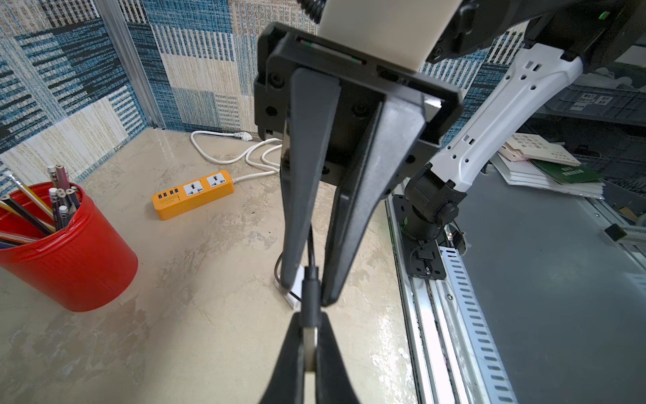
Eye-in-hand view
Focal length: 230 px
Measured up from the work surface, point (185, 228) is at 0.00 m.
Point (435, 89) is 0.34 m above the work surface.
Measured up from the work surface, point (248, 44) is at 0.22 m.
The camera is 0.38 m above the work surface.
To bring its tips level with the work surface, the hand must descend 0.27 m.
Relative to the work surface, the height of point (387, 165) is 0.33 m.
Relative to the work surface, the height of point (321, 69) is 0.35 m.
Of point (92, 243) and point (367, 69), point (92, 243) is lower.
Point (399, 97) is 0.34 m above the work surface.
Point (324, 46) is 0.35 m above the work surface.
